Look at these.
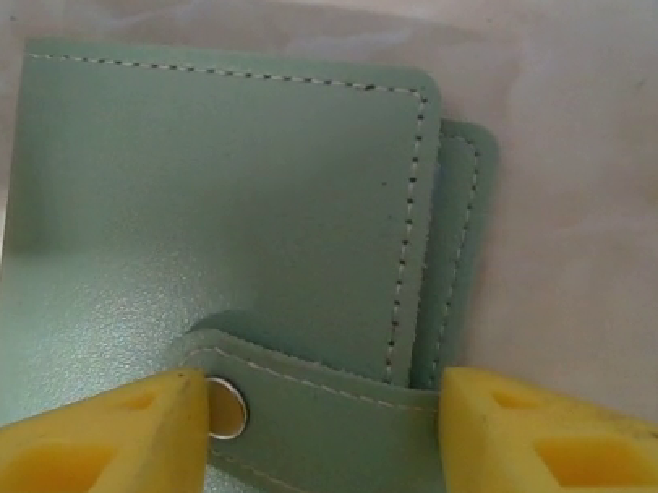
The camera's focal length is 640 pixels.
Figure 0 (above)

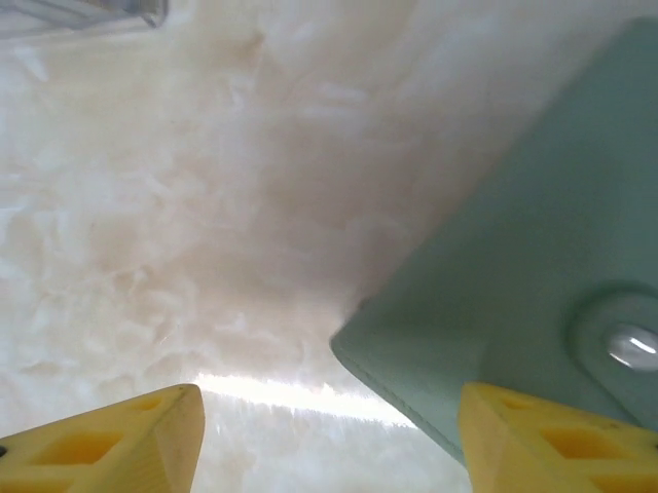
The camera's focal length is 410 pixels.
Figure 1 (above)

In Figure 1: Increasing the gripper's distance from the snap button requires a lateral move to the left.
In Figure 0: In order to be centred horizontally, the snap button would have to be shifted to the right.
